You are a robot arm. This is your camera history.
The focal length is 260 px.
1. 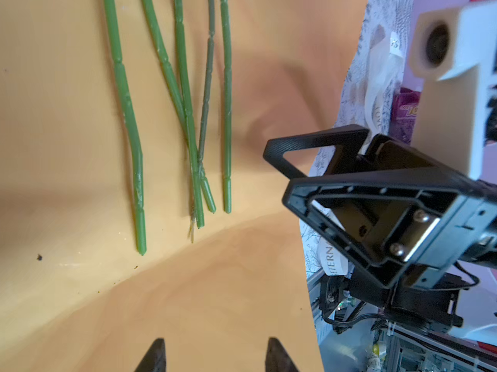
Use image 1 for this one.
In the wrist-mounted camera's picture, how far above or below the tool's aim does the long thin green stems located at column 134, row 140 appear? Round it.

0.05 metres up

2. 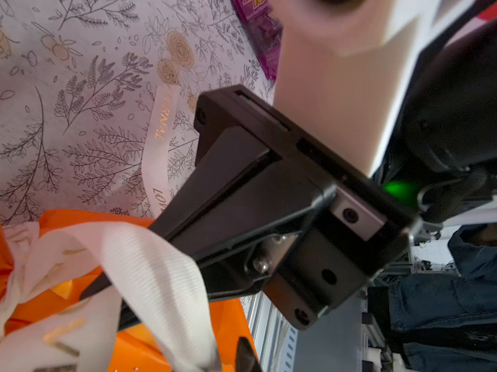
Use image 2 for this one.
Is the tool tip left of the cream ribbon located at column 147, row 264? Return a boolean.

False

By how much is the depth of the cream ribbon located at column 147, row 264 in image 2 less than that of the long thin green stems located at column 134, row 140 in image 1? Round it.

0.08 metres

